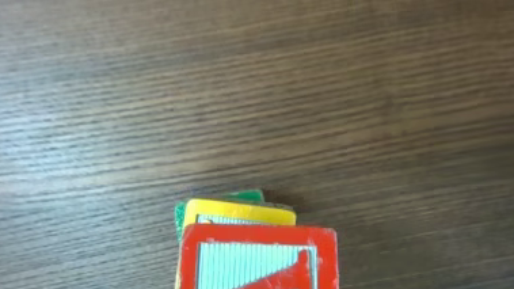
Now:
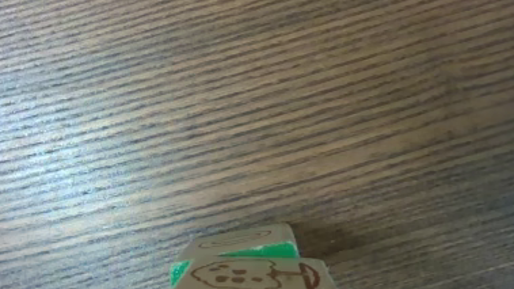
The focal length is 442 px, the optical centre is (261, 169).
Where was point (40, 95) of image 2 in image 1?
[91, 81]
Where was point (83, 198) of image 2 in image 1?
[115, 158]
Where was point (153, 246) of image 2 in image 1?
[163, 198]
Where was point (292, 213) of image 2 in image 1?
[266, 183]
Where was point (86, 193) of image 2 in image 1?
[117, 154]
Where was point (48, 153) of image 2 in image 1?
[92, 123]
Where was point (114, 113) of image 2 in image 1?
[145, 98]
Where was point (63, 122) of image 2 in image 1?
[106, 102]
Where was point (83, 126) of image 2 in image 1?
[120, 106]
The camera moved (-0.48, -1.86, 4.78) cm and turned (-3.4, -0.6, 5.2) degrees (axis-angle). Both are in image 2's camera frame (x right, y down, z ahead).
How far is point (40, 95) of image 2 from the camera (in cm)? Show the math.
In image 1: (91, 81)
Lens distortion: small
Without the rotation = (91, 81) rotated by (3.4, 0.6, -5.2) degrees = (86, 70)
Disparity in x = 86 - 40 = 46 px
Pixels from centre = 86 - 261 = -175 px
Depth = (focal length * move right - pixels from centre * move ahead) / disparity = (442 * (-0.48) - (-175) * 4.78) / 46 = (-212.16 - (-836.5)) / 46 = 624.34 / 46 = 13.6 cm
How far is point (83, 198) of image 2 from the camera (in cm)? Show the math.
In image 1: (115, 158)
Lens distortion: small
Without the rotation = (115, 158) rotated by (3.4, 0.6, -5.2) degrees = (118, 145)
Disparity in y = 145 - 198 = -53 px
Pixels from centre = 145 - 169 = -24 px
Depth = (focal length * move down - pixels from centre * move ahead) / disparity = (442 * (-1.86) - (-24) * 4.78) / (-53) = (-822.12 - (-114.72)) / (-53) = -707.4 / (-53) = 13.3 cm
